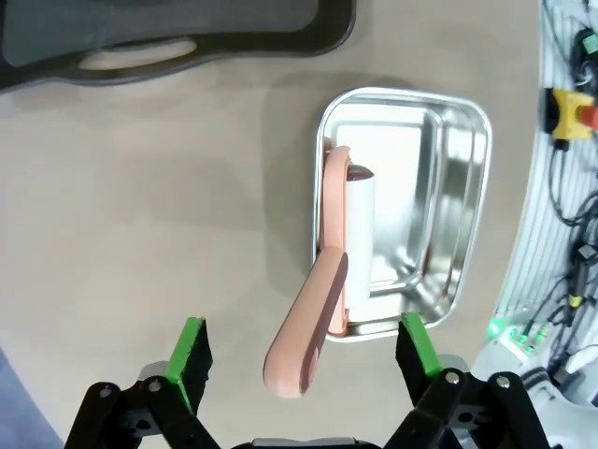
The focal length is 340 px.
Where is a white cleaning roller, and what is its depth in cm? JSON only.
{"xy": [360, 178], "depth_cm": 21.8}
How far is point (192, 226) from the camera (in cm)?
25.5
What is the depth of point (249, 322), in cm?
29.9
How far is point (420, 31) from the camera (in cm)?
22.3
